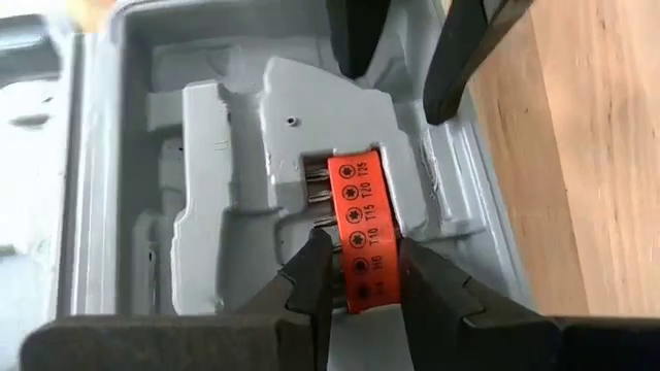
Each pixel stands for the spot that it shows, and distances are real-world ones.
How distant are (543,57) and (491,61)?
0.026 m

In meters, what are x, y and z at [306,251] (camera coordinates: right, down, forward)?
(-0.007, 0.017, 0.088)

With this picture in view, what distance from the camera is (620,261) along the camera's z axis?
0.471ft

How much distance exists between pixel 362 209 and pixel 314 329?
0.189 ft

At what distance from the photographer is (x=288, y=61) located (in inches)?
5.12

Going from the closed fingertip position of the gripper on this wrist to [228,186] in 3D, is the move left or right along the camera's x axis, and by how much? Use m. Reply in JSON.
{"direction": "left", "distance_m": 0.046}

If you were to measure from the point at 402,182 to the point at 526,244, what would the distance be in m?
0.069

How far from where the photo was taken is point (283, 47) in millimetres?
133

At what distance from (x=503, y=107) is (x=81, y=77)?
0.545ft

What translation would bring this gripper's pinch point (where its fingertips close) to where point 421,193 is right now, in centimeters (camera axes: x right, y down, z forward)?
(2.1, -1.7, 0.9)

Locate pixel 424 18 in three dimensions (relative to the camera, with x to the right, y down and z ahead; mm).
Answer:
(36, -67, 130)

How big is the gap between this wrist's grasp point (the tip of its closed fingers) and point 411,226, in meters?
0.019

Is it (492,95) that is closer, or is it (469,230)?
(469,230)

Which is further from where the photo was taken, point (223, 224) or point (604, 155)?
point (604, 155)

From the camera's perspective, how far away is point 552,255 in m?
0.142

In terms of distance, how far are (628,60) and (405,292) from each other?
0.538 ft

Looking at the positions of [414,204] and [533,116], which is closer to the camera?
[414,204]

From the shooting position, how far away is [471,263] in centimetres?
11.3

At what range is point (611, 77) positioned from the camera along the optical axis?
15.5cm

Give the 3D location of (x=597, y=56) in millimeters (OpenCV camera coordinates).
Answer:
(126, -63, 157)

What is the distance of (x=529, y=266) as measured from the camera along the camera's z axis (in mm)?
142

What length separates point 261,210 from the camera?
0.118 metres

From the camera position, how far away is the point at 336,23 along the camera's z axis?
4.55 inches

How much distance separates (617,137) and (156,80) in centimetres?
19.9

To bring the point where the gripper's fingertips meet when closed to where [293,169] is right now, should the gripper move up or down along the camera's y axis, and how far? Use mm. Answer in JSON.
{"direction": "up", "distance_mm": 26}
